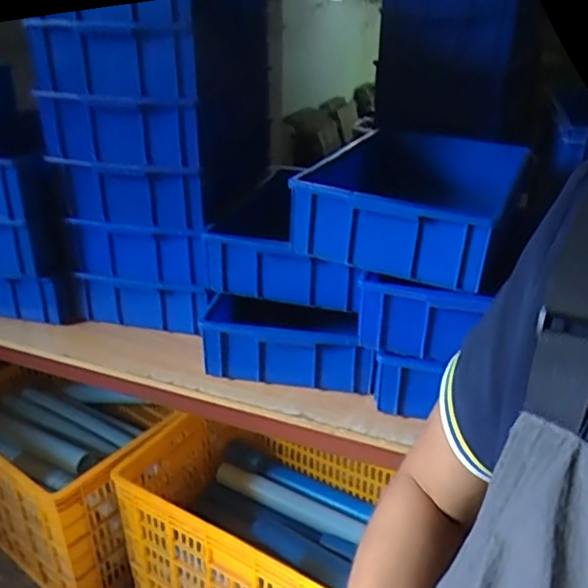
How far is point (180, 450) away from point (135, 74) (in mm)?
902

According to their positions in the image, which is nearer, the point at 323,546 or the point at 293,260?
the point at 293,260

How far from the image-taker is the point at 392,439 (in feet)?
2.655

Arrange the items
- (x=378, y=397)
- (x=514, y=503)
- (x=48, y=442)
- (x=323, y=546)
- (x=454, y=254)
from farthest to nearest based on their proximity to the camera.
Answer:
1. (x=48, y=442)
2. (x=323, y=546)
3. (x=378, y=397)
4. (x=454, y=254)
5. (x=514, y=503)

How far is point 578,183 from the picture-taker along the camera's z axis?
284 mm

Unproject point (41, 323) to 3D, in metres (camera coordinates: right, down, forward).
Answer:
(-0.451, 0.052, 1.059)

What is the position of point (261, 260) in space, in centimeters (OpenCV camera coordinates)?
(-4.9, -5.0, 89.5)

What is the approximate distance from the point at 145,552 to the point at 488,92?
1183mm

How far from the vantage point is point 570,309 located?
26.0 cm

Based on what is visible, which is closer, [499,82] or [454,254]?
[454,254]

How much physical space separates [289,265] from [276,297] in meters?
0.065

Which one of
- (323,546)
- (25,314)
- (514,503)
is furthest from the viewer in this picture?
(323,546)

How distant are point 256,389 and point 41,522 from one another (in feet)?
2.215

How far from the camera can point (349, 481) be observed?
58.22 inches

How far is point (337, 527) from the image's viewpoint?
1.381m

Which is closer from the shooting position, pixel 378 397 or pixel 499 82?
pixel 378 397

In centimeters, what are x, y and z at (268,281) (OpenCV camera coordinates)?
(-4.0, -1.9, 91.4)

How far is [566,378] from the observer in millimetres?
255

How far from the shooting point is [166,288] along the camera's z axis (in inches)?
38.67

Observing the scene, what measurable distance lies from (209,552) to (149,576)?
261 millimetres

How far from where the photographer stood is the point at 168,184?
919mm

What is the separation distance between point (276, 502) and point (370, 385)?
0.706m

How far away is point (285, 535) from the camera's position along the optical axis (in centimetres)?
134.3
